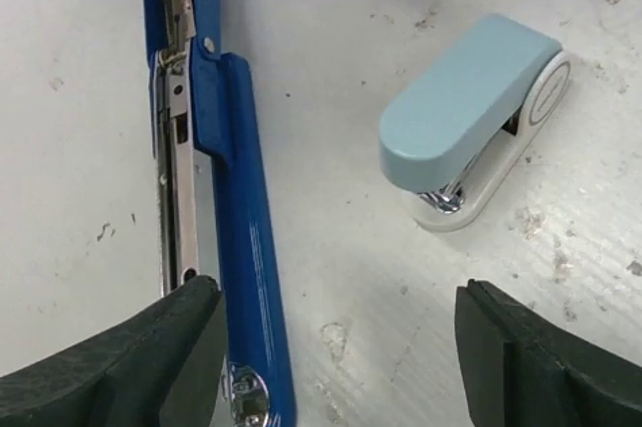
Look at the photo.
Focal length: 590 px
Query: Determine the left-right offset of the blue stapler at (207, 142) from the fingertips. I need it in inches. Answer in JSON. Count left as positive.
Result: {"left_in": 1.9}
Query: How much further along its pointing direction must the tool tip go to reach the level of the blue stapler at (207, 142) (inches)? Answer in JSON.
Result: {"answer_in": 2.7}
